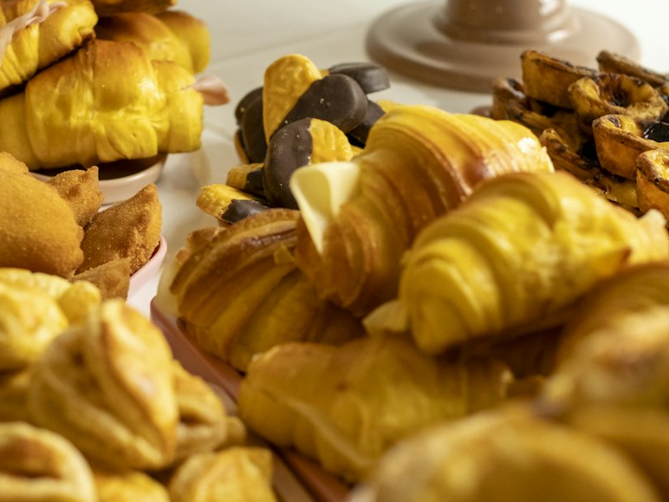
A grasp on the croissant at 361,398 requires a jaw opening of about 61 millimeters.
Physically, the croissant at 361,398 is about 119 millimeters in length.
